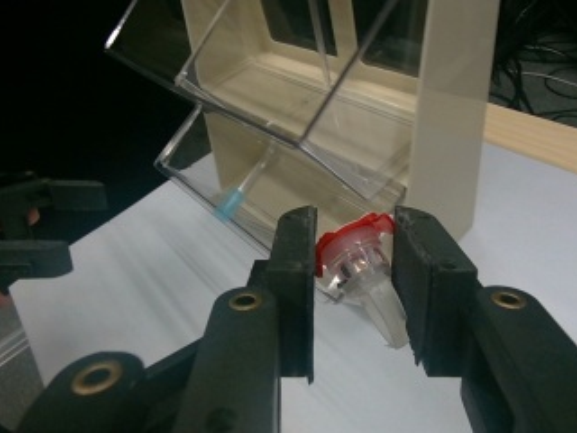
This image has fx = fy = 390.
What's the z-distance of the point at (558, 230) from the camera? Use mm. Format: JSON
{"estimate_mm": 332}

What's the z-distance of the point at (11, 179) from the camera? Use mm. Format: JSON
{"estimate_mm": 326}

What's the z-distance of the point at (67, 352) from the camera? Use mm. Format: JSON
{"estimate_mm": 390}

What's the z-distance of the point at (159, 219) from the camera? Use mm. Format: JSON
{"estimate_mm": 490}

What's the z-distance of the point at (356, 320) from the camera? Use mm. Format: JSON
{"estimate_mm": 332}

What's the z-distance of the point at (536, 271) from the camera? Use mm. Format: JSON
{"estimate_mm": 313}

